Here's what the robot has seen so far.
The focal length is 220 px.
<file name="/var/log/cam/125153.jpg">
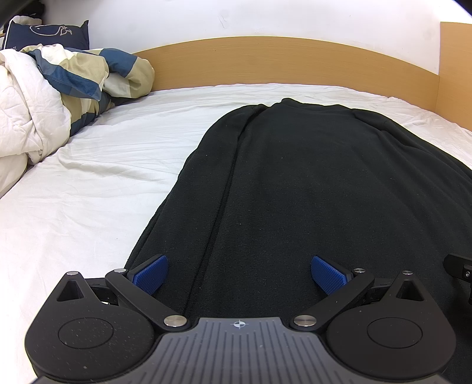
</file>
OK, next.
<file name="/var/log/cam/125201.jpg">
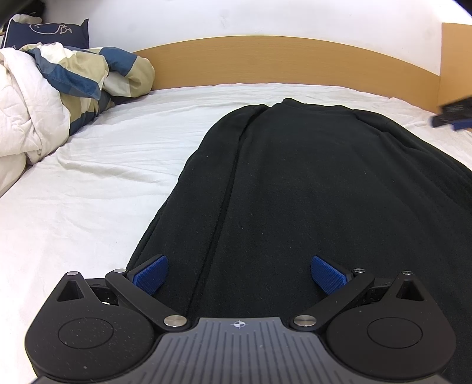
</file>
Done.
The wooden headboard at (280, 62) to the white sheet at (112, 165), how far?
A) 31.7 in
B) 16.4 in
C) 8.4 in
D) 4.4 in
A) 31.7 in
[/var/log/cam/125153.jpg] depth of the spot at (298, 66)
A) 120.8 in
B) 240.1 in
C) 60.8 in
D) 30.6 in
D) 30.6 in
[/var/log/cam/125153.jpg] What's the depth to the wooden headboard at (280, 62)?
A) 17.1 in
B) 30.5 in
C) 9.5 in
B) 30.5 in
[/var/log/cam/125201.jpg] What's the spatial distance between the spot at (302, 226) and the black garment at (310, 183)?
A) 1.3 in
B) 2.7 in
B) 2.7 in
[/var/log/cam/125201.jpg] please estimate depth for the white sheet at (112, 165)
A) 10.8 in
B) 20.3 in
A) 10.8 in
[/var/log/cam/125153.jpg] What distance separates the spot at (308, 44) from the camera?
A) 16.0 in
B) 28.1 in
B) 28.1 in
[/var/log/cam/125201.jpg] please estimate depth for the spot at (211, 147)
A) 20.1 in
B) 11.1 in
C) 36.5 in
B) 11.1 in
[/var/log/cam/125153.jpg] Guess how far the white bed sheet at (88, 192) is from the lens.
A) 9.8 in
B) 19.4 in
A) 9.8 in
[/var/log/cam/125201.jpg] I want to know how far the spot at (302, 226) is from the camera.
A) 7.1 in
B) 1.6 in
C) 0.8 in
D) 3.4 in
A) 7.1 in
